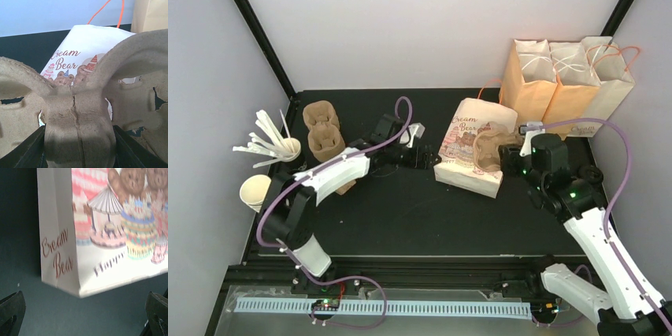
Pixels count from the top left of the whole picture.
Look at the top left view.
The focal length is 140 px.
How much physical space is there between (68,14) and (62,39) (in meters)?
0.101

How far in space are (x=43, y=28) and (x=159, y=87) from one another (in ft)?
2.033

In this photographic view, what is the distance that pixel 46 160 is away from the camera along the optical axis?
0.081 meters

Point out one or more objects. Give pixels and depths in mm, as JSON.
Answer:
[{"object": "brown pulp cup carrier", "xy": [77, 105], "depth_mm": 76}]

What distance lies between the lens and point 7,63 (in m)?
0.070

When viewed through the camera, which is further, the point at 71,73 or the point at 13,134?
the point at 71,73

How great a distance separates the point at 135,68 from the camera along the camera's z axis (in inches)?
3.75

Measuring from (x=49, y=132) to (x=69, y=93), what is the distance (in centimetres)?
2.4

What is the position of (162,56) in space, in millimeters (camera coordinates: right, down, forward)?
(49, -17, 88)

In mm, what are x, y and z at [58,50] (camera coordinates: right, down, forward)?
(-61, -78, 322)

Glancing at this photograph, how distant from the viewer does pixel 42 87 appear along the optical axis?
0.073m

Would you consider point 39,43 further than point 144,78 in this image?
Yes

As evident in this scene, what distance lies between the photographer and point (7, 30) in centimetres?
65.3

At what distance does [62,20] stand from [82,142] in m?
0.589

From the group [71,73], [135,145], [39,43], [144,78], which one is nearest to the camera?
[135,145]

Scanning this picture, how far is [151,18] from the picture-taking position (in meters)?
0.265

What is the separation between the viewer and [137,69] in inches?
3.82

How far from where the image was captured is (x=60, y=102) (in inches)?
3.02
